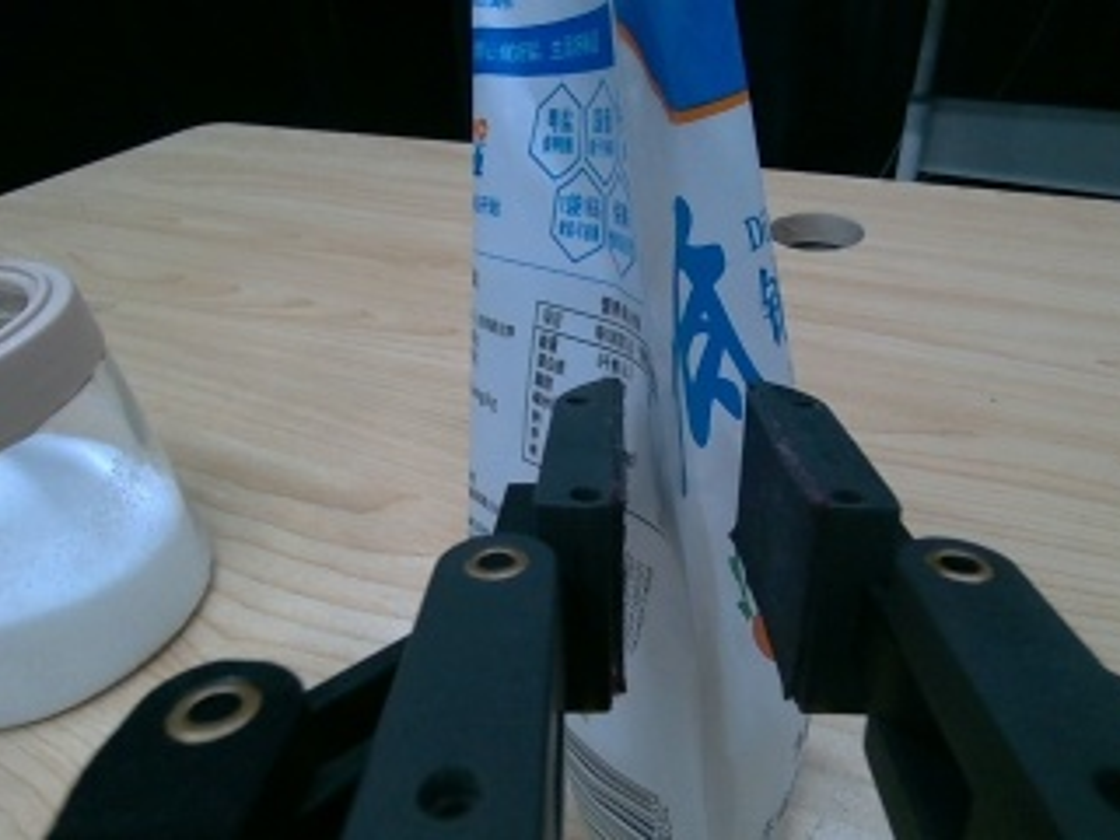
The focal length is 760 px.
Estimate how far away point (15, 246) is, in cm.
45.2
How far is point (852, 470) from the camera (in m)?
0.079
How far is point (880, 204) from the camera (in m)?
0.417
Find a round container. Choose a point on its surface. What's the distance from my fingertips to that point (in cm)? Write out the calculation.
Where the fingertips would meet: at (682, 464), depth ≈ 11.2 cm
Round container: at (43, 540), depth ≈ 17.1 cm
Forward = object depth - fingertip depth = 17.1 - 11.2 = 5.9 cm
Right of the fingertips ≈ -14.0 cm
Down from the fingertips ≈ 2.1 cm
Straight-line distance = √(forward² + right² + down²) = √(5.9² + (-14.0)² + 2.1²) = 15.3 cm
